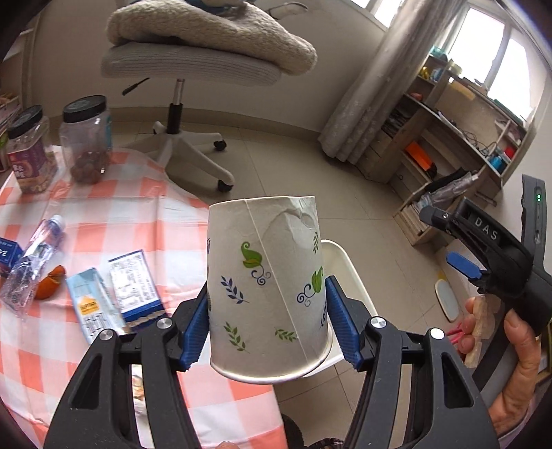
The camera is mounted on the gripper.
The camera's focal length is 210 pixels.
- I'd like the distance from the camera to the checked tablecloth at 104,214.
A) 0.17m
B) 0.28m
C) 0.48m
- B
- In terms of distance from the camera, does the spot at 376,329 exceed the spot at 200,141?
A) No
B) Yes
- A
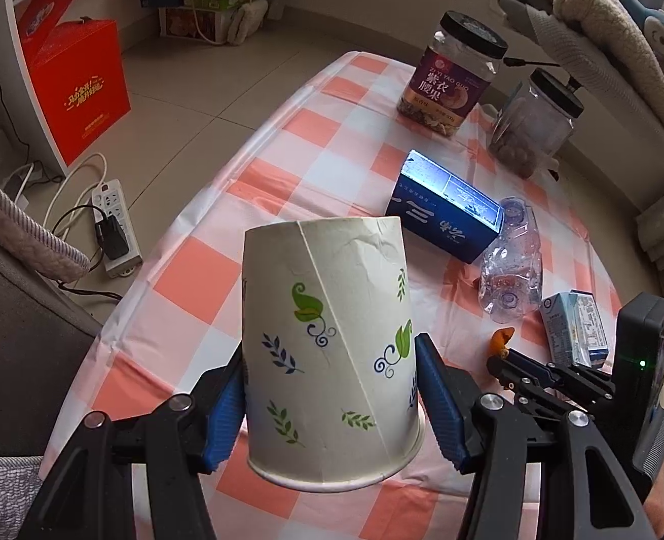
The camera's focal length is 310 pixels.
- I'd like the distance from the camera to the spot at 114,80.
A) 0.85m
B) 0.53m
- B
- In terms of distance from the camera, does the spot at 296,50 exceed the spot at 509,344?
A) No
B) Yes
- B
